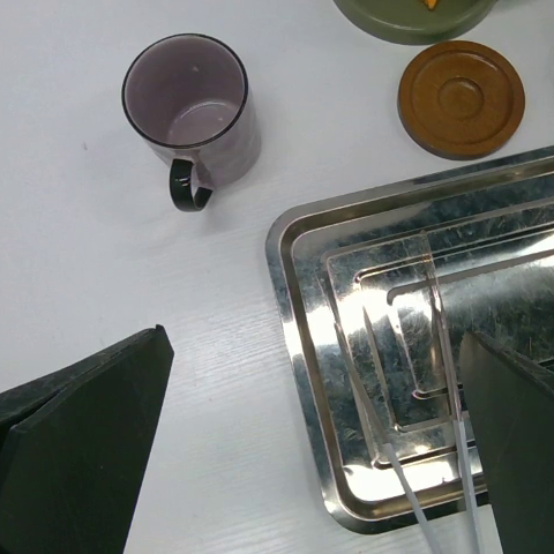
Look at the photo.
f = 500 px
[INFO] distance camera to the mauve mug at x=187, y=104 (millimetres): 413
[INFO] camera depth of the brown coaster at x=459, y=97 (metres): 0.432
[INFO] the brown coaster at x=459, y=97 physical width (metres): 0.108
